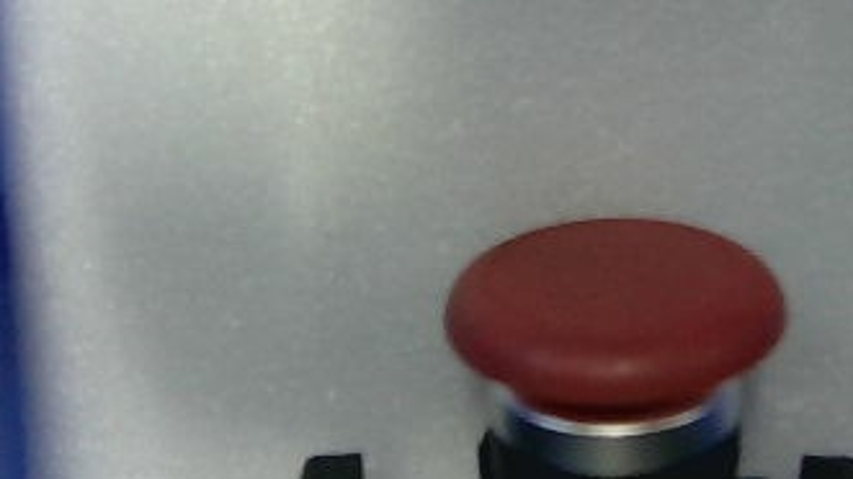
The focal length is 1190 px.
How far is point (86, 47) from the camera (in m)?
0.15
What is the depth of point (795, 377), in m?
0.16
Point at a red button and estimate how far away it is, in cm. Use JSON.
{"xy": [601, 315], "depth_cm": 13.2}
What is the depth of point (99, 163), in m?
0.15
